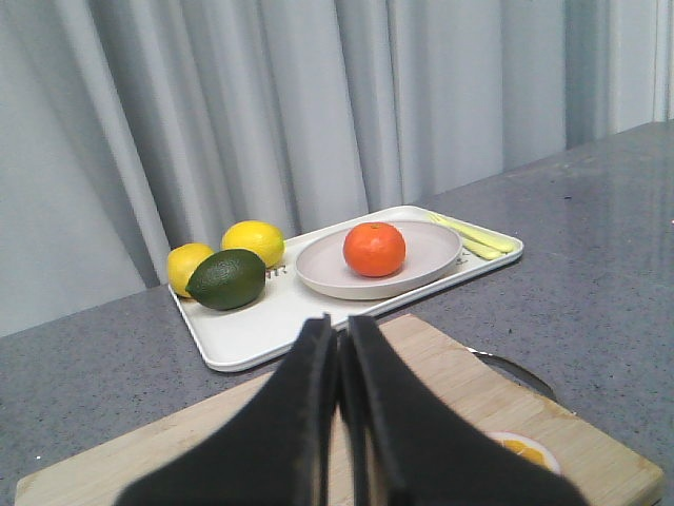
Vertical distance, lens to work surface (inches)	10.0
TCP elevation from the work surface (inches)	7.3
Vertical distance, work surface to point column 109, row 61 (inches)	10.8
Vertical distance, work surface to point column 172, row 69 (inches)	10.1
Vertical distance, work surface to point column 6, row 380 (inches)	0.0
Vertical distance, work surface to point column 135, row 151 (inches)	6.7
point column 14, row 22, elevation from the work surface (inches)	12.9
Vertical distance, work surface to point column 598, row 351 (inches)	0.0
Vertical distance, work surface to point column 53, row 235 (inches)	3.9
